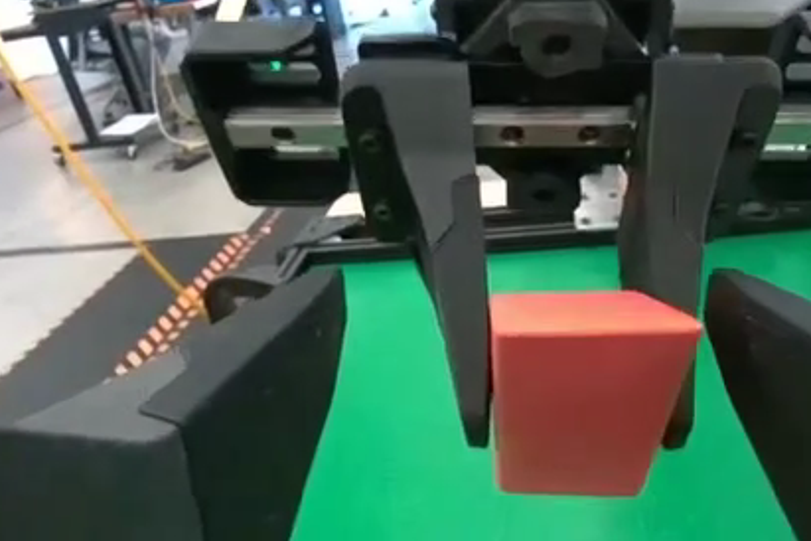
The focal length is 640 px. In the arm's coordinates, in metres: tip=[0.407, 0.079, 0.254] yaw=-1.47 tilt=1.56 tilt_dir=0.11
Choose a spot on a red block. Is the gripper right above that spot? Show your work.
Red block: pixel (594, 389)
Going straight down, the gripper lands at: (524, 309)
Error right in the picture ≈ 0.009 m
Error up in the picture ≈ -0.010 m
Picture right, in the arm's axes = (cos(yaw), sin(yaw)) = (cos(-1.47), sin(-1.47)) = (0.101, -0.995)
Picture up, in the arm's axes = (-sin(yaw), cos(yaw)) = (0.995, 0.101)
Move = error right * picture right + error up * picture up = 0.009 * (0.101, -0.995) + (-0.010) * (0.995, 0.101) = (-0.009, -0.010) m
New position = tip + move = (0.407, 0.079) + (-0.009, -0.010) = (0.398, 0.069) m
Length of the move = sqrt((-0.009)^2 + (-0.010)^2) = 0.013 m
Lined up (within 0.02 m)? 0.013 < 0.02, so yes
